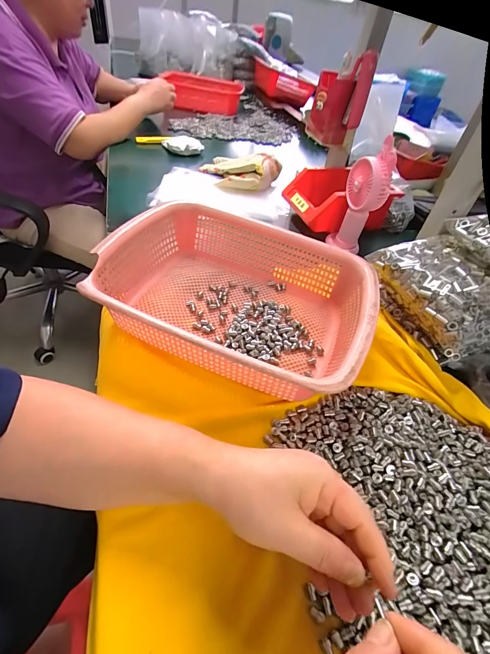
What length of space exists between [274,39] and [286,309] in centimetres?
183.3

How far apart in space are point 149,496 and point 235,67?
5.498 ft

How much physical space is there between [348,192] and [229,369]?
0.386 m

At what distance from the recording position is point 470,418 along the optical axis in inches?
13.30

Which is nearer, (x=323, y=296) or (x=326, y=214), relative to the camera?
(x=323, y=296)

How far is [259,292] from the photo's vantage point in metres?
0.439

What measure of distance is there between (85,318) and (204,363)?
129.4cm

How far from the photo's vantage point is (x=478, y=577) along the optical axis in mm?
236

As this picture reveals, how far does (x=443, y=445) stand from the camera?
313 millimetres

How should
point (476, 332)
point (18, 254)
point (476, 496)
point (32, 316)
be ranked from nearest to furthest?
point (476, 496) → point (476, 332) → point (18, 254) → point (32, 316)

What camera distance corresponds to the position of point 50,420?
9.14 inches

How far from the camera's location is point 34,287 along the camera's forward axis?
1301mm

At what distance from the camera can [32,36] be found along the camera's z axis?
2.203 feet

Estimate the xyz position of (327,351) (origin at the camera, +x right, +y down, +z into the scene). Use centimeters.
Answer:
(9.7, 2.8, 37.7)

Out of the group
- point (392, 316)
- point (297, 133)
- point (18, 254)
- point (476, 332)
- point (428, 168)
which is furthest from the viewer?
point (297, 133)

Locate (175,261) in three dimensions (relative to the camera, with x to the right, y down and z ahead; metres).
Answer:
(-0.100, -0.093, 0.460)

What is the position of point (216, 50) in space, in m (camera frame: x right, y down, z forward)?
(-0.116, -1.142, 1.329)

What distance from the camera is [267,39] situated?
5.225 feet

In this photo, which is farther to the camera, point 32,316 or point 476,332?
point 32,316

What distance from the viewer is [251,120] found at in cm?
109.9

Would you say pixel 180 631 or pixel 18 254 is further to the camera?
pixel 18 254

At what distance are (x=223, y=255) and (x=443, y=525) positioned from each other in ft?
1.257

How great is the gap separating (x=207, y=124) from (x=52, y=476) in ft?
3.516
